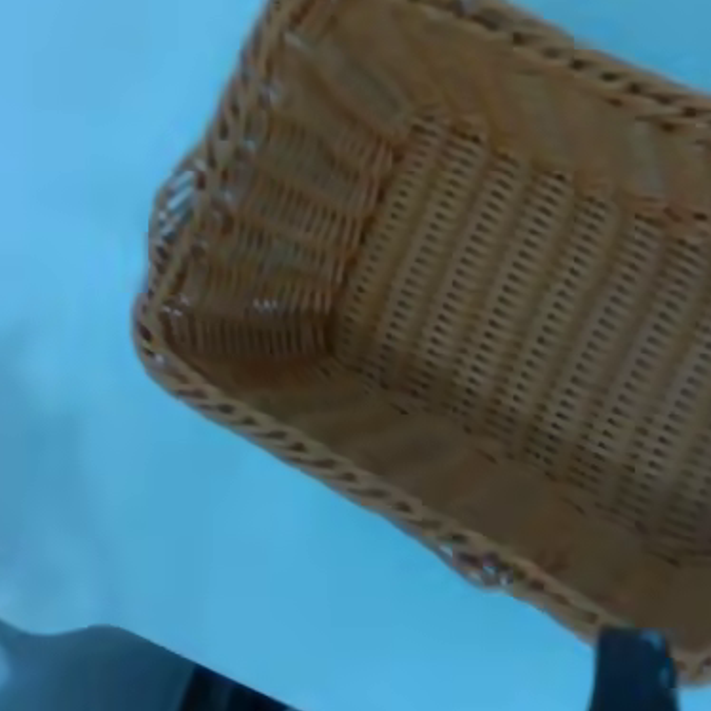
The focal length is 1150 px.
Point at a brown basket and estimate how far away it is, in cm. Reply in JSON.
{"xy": [569, 308], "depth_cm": 56.7}
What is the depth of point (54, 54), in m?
0.673
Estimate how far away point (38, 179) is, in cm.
67.3
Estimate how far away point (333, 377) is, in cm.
57.6
